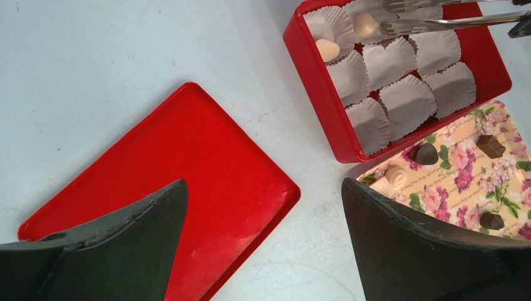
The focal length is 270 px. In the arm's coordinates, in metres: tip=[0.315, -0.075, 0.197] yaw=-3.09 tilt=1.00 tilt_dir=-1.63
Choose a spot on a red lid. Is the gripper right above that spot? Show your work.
Red lid: pixel (186, 143)
Where the gripper would land: (237, 181)
Offset right in the image ≈ -0.063 m
Offset up in the image ≈ 0.045 m
Image right, in the arm's axes = (cos(yaw), sin(yaw)) = (cos(-3.09), sin(-3.09)) = (-0.999, -0.052)
Image up, in the arm's axes = (-sin(yaw), cos(yaw)) = (0.052, -0.999)
Move = offset right × image right + offset up × image up = -0.063 × (-0.999, -0.052) + 0.045 × (0.052, -0.999) = (0.065, -0.042) m
Target = tip + move = (0.315, -0.075) + (0.065, -0.042) = (0.380, -0.117) m
Distance to move = √(0.065² + (-0.042)²) = 0.077 m
Lined up (within 0.02 m)? 0.077 ≥ 0.02, so no
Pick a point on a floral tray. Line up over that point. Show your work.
Floral tray: pixel (473, 184)
Where the gripper would land: (237, 181)
Offset right in the image ≈ 0.351 m
Offset up in the image ≈ -0.004 m
Image right, in the arm's axes = (cos(yaw), sin(yaw)) = (cos(-3.09), sin(-3.09)) = (-0.999, -0.052)
Image up, in the arm's axes = (-sin(yaw), cos(yaw)) = (0.052, -0.999)
Move = offset right × image right + offset up × image up = 0.351 × (-0.999, -0.052) + (-0.004) × (0.052, -0.999) = (-0.351, -0.014) m
Target = tip + move = (0.315, -0.075) + (-0.351, -0.014) = (-0.036, -0.089) m
Distance to move = √((-0.351)² + (-0.014)²) = 0.351 m
Lined up before the move (within 0.02 m)? 0.351 ≥ 0.02, so no
